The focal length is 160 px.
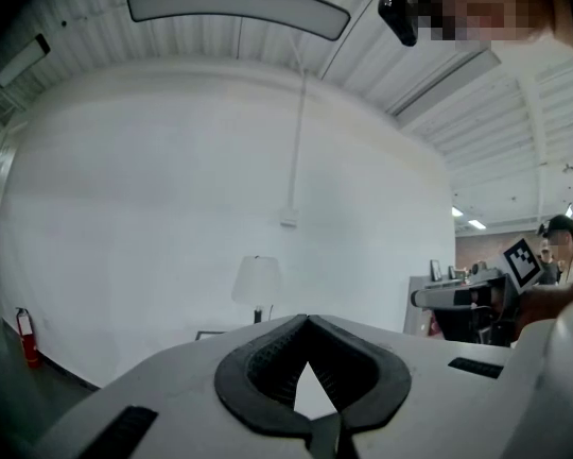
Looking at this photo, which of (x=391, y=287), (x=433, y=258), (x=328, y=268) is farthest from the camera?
(x=433, y=258)

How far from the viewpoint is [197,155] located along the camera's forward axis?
80.7 centimetres

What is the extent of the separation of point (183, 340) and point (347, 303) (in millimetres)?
882

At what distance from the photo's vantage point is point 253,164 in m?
0.866

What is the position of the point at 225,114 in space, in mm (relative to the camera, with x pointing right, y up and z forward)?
(-391, 714, 867)

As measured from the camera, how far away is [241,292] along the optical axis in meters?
0.576

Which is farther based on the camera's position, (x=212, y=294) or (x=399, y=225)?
(x=399, y=225)

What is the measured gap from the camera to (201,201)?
0.786m

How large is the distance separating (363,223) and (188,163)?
1.106m

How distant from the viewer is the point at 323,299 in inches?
33.81

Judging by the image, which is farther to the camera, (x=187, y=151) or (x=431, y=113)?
(x=431, y=113)

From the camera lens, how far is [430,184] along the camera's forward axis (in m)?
1.247

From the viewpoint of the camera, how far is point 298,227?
2.884ft

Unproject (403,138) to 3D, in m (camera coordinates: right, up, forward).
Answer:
(1.128, 0.920, 1.230)

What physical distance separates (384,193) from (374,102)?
988mm

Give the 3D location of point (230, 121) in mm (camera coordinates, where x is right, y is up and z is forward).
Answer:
(-349, 654, 869)

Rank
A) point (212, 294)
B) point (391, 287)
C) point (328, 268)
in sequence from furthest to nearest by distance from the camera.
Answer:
point (391, 287) > point (328, 268) > point (212, 294)

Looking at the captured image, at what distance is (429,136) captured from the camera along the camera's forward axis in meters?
1.301

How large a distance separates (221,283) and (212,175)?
0.557 m

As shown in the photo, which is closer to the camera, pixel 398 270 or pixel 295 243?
pixel 295 243

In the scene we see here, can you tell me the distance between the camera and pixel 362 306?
0.907m

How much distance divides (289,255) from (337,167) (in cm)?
65.0

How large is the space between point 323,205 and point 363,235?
0.337 meters
